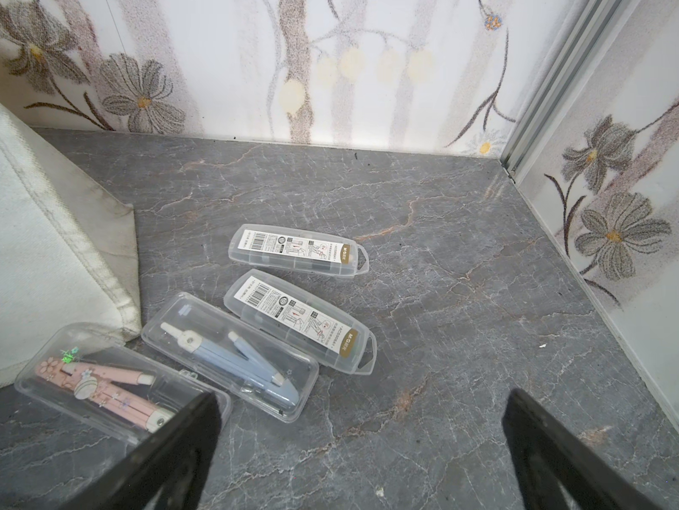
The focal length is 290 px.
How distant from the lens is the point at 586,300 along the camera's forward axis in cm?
32.1

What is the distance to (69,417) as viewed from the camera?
216 millimetres

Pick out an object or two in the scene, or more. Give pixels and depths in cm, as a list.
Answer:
- blue-compass case (230,355): 24.2 cm
- pink-compass case (120,388): 21.7 cm

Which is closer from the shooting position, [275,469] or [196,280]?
[275,469]

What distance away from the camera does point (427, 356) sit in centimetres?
26.5

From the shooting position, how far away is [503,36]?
14.63 inches

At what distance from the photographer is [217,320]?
0.849ft

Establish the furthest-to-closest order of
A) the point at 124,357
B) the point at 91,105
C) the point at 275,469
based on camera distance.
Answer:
the point at 91,105 > the point at 124,357 > the point at 275,469

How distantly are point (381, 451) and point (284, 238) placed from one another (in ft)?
0.66

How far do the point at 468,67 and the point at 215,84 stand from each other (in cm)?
36.0

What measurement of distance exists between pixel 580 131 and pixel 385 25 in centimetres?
31.1

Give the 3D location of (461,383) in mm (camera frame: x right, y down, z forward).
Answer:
(109, 107, 253)

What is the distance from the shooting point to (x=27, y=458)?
20.2 centimetres

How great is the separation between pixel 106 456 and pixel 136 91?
1.340 ft

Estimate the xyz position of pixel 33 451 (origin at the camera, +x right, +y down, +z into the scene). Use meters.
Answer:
(-0.199, 0.119, 0.204)

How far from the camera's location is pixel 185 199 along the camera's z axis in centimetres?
35.4

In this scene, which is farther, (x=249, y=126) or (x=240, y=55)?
(x=249, y=126)

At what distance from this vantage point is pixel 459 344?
0.902 ft
